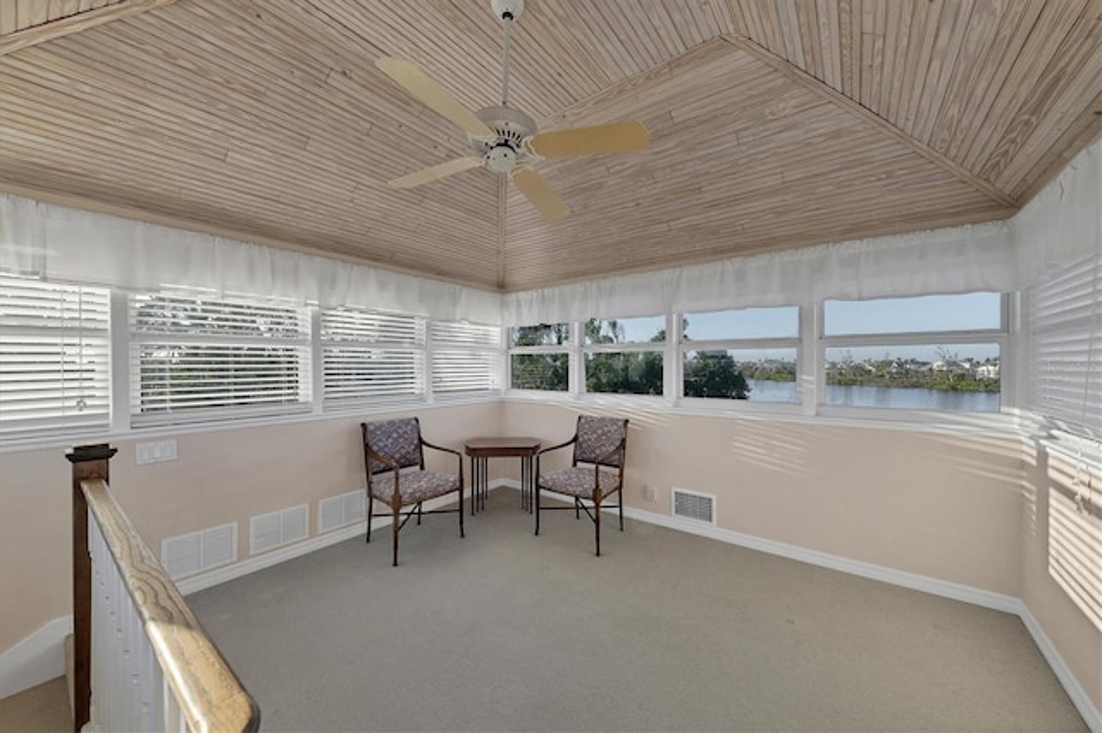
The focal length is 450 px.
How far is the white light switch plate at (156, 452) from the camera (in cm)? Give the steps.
Edge pixels: (135, 455), (178, 449)
Actual span ≈ 25.7 cm
Span in the image = sqrt((178 - 135)^2 + (455 - 449)^2) = 43 px
Depth = focal length * actual span / span in the image = 450 * 25.7 / 43 = 269.0 cm
